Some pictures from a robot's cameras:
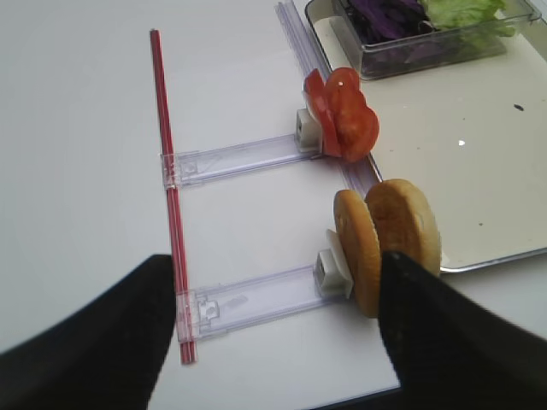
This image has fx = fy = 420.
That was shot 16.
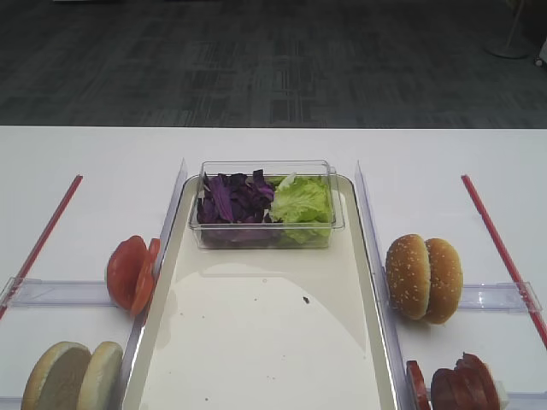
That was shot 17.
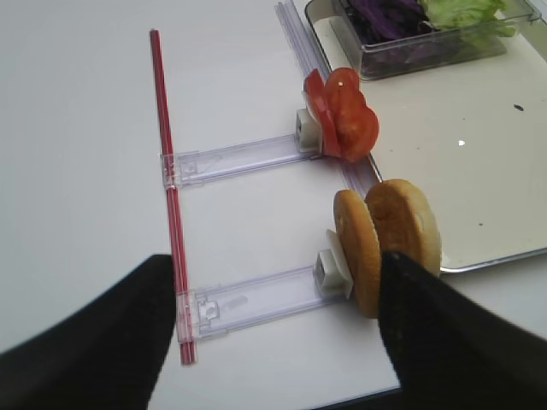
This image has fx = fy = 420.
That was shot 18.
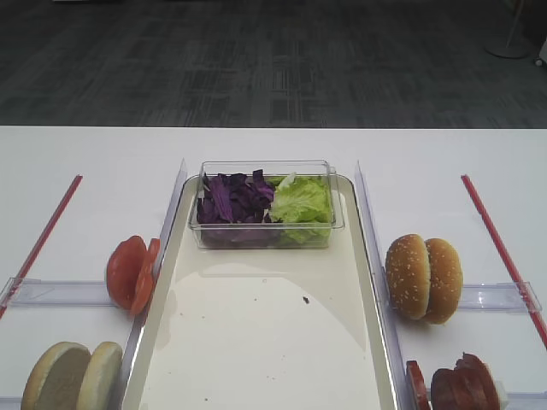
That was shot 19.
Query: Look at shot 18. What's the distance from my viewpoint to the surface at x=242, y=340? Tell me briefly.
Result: Looks like 31.7 cm.
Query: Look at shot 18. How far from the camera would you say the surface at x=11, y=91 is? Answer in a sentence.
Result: The depth is 47.4 cm.
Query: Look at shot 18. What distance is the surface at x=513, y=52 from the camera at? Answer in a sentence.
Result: That's 47.8 cm.
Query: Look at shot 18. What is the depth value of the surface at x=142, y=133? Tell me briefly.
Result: 43.2 cm or so.
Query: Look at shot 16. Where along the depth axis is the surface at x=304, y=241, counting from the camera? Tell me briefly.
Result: About 35.9 cm from the camera.
